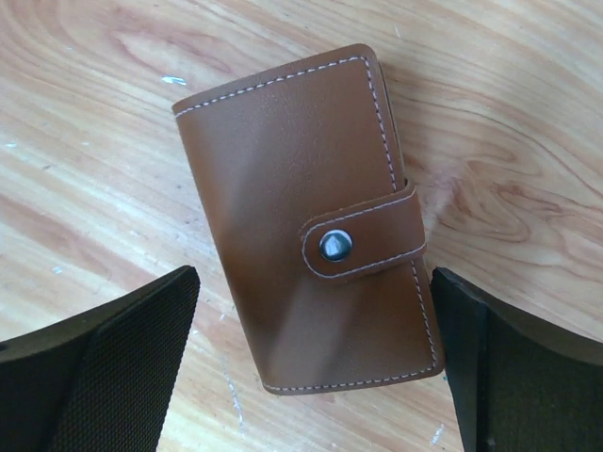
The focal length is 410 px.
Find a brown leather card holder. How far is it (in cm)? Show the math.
Position in the image: (309, 200)
Opposite edges: (271, 69), (362, 387)
Size in pixels = sqrt((362 - 271)^2 + (387 - 69)^2) = 331 px
Real size: about 10.4 cm
Depth = focal length * real size / size in pixels = 410 * 10.4 / 331 = 12.9 cm
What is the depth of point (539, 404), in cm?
7.3
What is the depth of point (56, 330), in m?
0.09
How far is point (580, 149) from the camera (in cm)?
13.8
